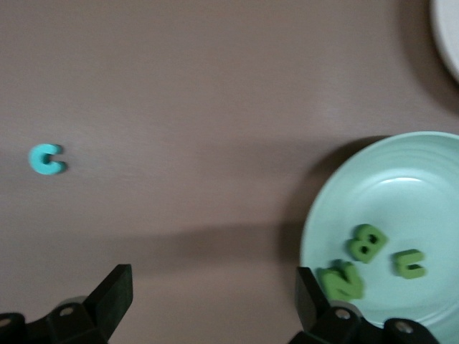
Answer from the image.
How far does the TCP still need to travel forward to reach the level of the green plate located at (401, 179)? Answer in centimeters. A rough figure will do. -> 8 cm.
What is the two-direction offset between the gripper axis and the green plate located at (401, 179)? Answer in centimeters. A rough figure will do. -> 16 cm right, 5 cm up.
